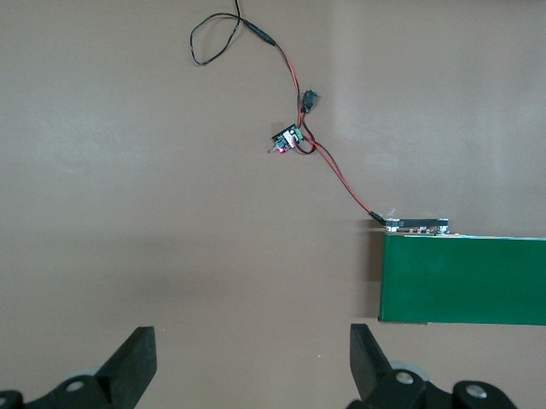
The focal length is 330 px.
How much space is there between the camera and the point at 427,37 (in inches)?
23.20

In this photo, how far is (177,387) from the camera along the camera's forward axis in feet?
2.119

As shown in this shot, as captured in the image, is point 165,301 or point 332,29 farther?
point 165,301

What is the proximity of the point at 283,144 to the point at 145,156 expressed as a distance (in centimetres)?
25.6

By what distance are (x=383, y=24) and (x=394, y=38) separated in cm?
3.2

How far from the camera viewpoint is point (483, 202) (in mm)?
613

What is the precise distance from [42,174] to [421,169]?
2.321ft

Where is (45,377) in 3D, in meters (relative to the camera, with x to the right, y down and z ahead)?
(-0.453, 0.334, 0.645)

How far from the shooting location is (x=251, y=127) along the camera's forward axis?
604 mm

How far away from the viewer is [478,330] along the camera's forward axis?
633mm

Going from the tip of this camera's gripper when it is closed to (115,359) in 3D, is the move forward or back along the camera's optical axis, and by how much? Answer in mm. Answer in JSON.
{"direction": "back", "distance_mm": 44}

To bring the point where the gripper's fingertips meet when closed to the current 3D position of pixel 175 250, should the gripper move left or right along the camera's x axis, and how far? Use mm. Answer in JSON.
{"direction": "left", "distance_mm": 179}

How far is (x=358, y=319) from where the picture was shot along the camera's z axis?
0.633m

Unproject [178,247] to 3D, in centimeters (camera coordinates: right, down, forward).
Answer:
(-18.3, 7.4, 62.3)

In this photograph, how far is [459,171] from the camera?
608 millimetres

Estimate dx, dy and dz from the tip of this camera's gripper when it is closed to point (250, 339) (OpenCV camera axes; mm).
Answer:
(-39, 192, 473)

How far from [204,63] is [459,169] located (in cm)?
50.7

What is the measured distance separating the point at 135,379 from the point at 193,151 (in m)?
0.520

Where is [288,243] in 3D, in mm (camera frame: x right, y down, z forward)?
(24, 66, 622)

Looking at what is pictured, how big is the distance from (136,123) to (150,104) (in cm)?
4.4

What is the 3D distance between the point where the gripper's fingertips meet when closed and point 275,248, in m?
0.458

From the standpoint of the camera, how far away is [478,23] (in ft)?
1.925

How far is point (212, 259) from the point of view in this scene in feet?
2.050
